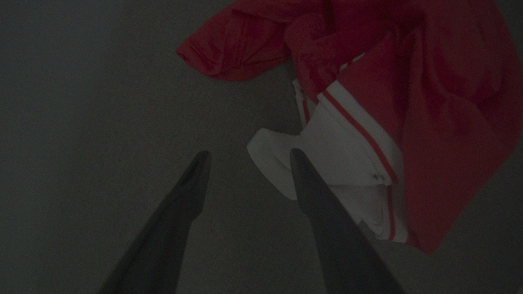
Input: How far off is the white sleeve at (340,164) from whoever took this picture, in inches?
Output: 5.2 inches
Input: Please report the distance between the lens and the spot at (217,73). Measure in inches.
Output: 6.6 inches
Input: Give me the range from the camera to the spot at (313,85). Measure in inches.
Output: 5.3 inches
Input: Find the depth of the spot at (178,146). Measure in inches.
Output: 7.9 inches
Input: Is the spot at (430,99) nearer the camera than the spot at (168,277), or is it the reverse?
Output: the spot at (168,277)
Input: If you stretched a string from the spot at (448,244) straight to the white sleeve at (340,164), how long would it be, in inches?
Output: 5.2 inches
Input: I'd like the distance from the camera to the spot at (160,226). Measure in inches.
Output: 2.5 inches
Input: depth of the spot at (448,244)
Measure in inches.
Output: 6.3 inches
